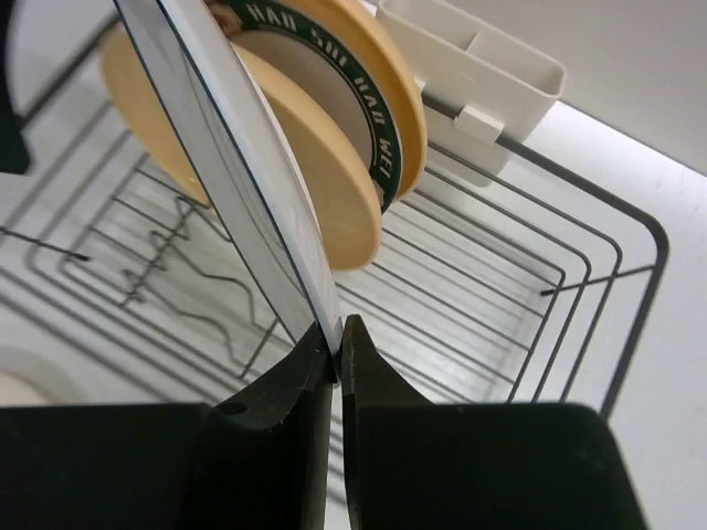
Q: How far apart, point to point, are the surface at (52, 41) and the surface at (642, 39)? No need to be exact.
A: approx 0.51 m
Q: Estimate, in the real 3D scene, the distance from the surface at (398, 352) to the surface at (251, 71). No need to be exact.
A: About 0.25 m.
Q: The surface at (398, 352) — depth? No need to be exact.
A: Roughly 0.37 m.
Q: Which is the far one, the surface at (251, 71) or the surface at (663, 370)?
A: My answer is the surface at (663, 370).
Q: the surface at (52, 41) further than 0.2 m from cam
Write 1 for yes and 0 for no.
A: 1
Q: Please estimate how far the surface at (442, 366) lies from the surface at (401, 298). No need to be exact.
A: Around 0.07 m, point to point.
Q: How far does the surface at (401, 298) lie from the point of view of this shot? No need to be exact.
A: That's 0.38 m.
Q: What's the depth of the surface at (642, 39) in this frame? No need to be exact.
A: It's about 0.34 m away.
